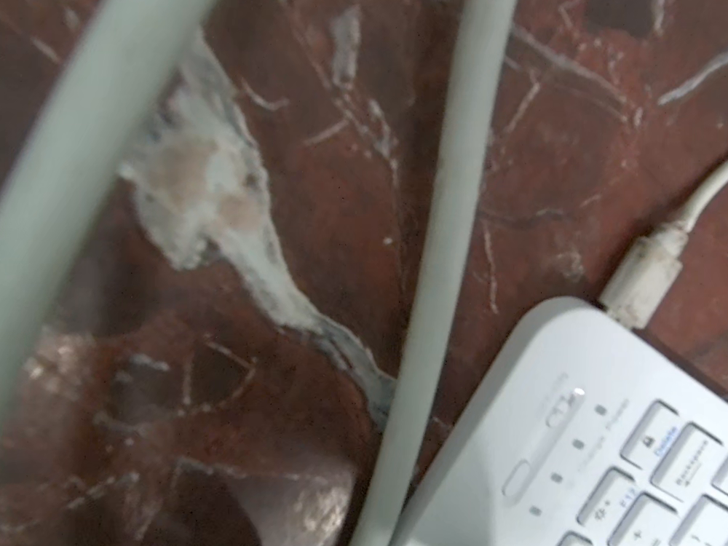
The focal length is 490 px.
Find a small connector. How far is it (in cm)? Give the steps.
Location: (647, 272)
Endpoints: (624, 257), (669, 287)
Span in the image = √((669 - 624)² + (287 - 257)²) = 54 px
True span ≈ 1.1 cm
Depth = focal length · true span / span in the image = 490 · 1.1 / 54 = 10.0 cm
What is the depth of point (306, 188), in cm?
8.0
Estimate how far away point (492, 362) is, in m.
0.098
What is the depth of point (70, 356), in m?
0.078
